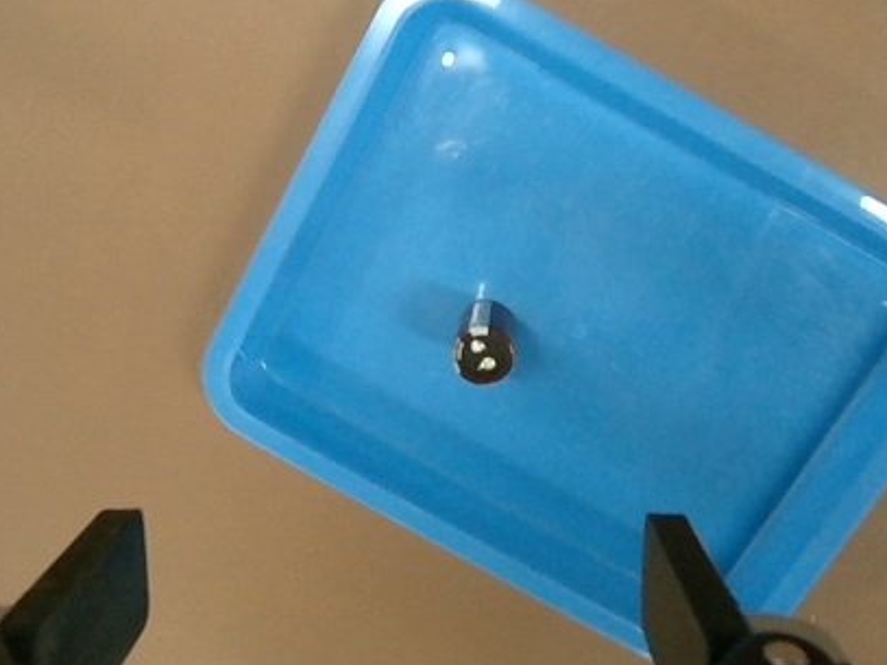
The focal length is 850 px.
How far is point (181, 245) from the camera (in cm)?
45.8
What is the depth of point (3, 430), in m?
0.491
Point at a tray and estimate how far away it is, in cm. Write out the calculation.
Location: (297, 384)
Edge pixels: (298, 170), (880, 496)
Apparent span = √((880 - 298)² + (496 - 170)²) = 667 px
True span ≈ 33.3 cm
Distance = focal length × true span / apparent span = 850 × 33.3 / 667 = 42.4 cm
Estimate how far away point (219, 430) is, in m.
0.479
